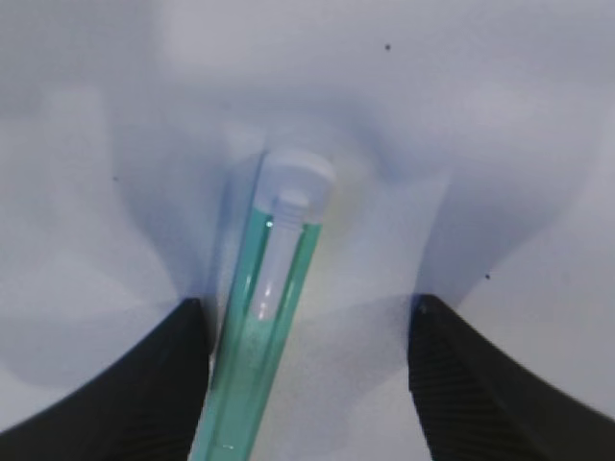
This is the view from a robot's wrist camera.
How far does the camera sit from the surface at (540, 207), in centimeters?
Depth: 10.8 cm.
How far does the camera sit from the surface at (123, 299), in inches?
Close to 4.6 in.
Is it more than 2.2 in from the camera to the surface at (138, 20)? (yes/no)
Yes.
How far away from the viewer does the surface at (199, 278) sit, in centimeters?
Depth: 11.5 cm.
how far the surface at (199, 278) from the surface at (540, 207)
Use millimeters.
~82 mm
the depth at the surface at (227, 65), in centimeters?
The surface at (227, 65) sits about 9.3 cm away.
